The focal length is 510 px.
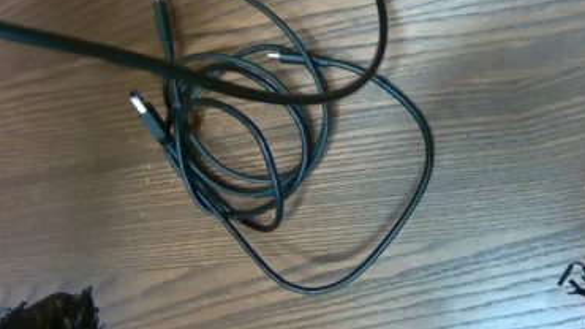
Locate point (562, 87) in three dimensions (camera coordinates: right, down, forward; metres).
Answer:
(0.150, -0.042, 0.268)

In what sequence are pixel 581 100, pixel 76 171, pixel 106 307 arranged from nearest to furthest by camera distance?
pixel 581 100 → pixel 76 171 → pixel 106 307

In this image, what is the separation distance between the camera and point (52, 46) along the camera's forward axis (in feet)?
1.236

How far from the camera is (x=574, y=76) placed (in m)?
0.264

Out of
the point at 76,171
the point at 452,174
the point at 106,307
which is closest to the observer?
the point at 452,174

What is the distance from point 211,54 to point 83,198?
16.2 cm

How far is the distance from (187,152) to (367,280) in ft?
0.489

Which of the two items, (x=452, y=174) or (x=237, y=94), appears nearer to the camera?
(x=452, y=174)

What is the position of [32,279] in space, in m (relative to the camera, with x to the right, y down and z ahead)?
(-0.212, 0.093, 0.451)

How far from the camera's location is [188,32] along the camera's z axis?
34.0 cm

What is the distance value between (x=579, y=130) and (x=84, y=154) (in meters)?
0.338

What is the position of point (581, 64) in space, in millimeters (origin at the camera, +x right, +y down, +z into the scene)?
(157, -54, 261)

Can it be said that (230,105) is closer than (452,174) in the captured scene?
No

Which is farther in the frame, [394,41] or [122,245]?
[122,245]

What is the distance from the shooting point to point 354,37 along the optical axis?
30.2 centimetres

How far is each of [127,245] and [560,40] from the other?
331 mm

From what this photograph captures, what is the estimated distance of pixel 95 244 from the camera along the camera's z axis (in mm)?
418

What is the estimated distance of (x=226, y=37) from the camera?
331 millimetres

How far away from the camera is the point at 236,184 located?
14.12 inches

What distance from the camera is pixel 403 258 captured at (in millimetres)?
329

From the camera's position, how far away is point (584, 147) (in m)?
0.272

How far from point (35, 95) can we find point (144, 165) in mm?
101
